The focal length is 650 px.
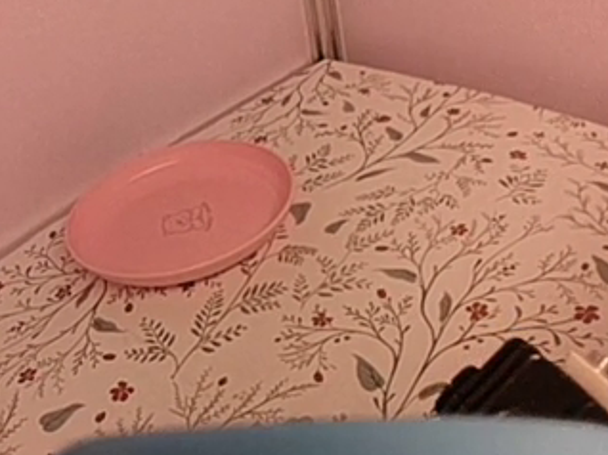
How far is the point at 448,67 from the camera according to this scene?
0.76 m

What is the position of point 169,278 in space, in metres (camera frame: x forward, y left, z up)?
(0.472, 0.099, -0.037)

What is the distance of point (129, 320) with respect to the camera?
18.25 inches

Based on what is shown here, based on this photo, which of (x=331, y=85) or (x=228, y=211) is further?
(x=331, y=85)

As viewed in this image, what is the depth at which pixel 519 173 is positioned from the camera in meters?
0.55

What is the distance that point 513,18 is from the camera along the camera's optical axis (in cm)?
66.2

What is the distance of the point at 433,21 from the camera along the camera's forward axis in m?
0.74

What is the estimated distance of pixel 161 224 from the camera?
0.55 metres

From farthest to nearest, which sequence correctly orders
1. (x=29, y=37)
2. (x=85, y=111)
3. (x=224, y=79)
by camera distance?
(x=224, y=79) → (x=85, y=111) → (x=29, y=37)

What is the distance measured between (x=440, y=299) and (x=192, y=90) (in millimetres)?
408

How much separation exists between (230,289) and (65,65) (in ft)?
0.95

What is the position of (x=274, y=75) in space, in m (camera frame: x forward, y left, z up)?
(0.812, 0.036, 0.193)

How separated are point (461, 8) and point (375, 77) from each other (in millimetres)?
130

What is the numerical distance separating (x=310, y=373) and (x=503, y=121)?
36.0 cm

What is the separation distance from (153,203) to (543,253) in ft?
1.10

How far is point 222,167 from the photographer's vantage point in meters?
0.60

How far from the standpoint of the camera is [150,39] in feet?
2.14

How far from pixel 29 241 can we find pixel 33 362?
17.1 cm

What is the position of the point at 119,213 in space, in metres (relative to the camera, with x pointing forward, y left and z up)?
(0.569, 0.165, 0.014)

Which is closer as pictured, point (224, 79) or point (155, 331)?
point (155, 331)

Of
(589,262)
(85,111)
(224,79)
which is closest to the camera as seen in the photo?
(589,262)

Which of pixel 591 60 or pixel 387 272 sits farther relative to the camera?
pixel 591 60

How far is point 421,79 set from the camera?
2.397 ft
